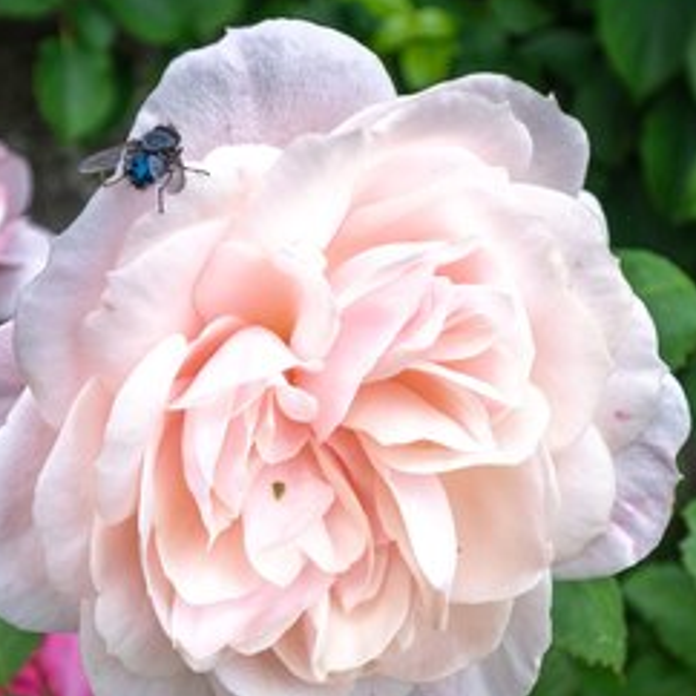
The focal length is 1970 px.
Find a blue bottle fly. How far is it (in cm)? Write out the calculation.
Pixel: (145, 162)
Endpoints: (79, 165), (197, 165)
Size in pixels = 197 - 79 = 118 px
True size ~ 1.4 cm
Distance from the camera = focal length * true size / size in pixels = 1970 * 1.4 / 118 = 23.4 cm
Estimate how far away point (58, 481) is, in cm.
23.3
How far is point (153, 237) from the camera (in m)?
0.23
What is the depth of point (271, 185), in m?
0.23
